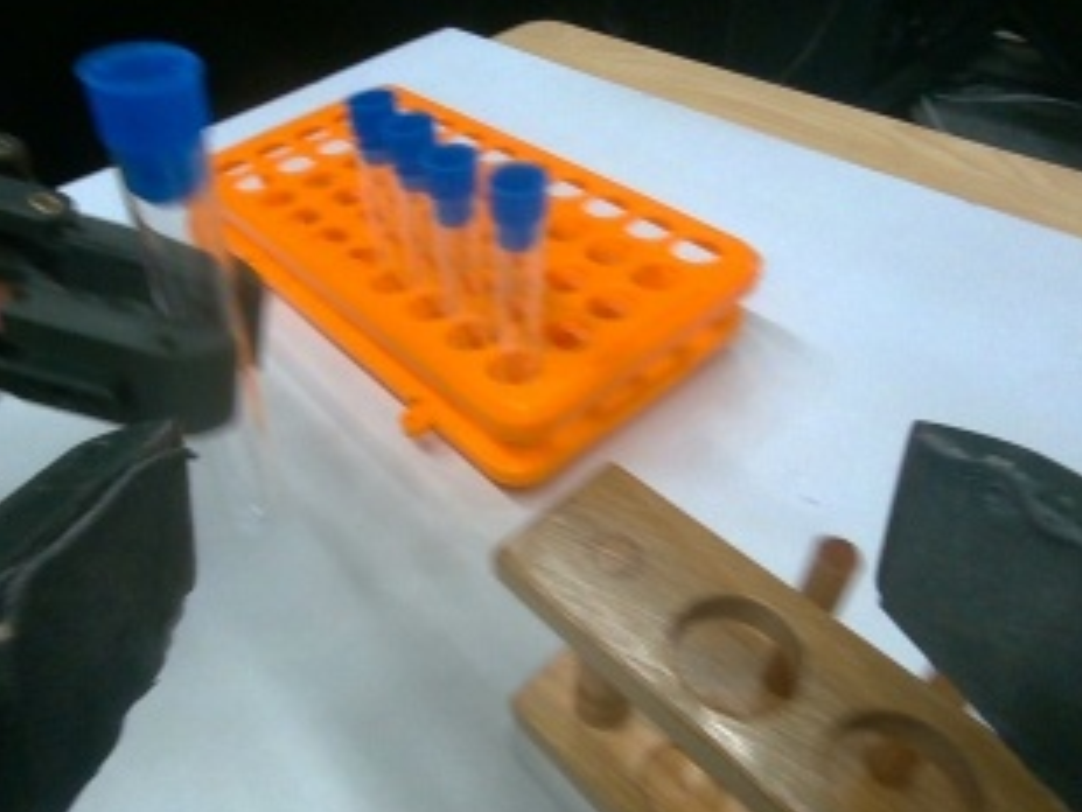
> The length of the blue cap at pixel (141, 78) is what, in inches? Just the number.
0.9
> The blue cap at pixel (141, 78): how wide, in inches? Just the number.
0.6
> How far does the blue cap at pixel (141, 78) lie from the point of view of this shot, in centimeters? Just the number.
11.0
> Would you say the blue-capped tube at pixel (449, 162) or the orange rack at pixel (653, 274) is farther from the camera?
orange rack
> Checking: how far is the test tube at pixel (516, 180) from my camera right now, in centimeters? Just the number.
19.5
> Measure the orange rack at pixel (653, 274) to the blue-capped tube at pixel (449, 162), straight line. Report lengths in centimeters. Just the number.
10.0
